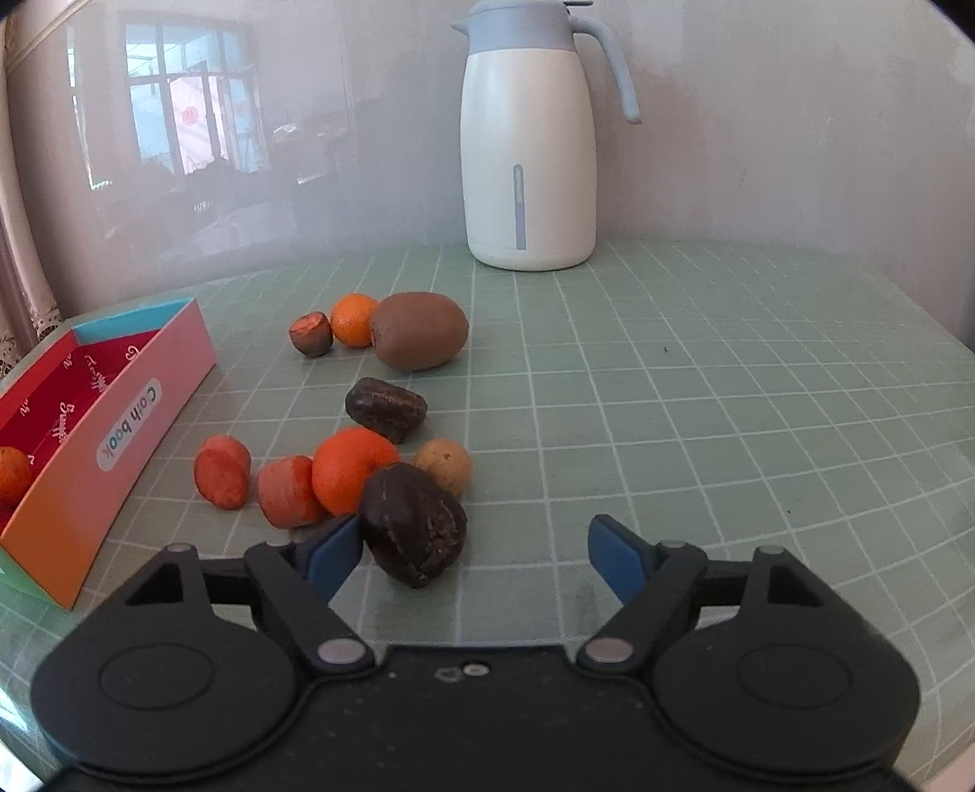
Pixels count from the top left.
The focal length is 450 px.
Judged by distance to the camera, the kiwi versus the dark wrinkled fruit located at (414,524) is farther.
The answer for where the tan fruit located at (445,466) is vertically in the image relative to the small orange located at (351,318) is down.
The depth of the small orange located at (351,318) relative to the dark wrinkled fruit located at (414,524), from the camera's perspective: farther.
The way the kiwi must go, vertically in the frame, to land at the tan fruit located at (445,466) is down.
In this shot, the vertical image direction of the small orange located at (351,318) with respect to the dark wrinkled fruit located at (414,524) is up.
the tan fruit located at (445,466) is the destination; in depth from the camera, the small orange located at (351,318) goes closer
